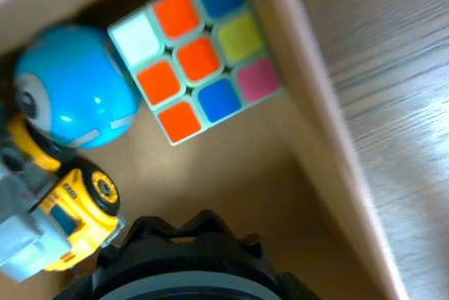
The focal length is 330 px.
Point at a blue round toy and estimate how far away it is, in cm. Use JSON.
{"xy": [78, 97], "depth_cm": 14.3}
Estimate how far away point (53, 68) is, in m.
0.140
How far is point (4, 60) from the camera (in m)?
0.166
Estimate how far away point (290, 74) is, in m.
0.123
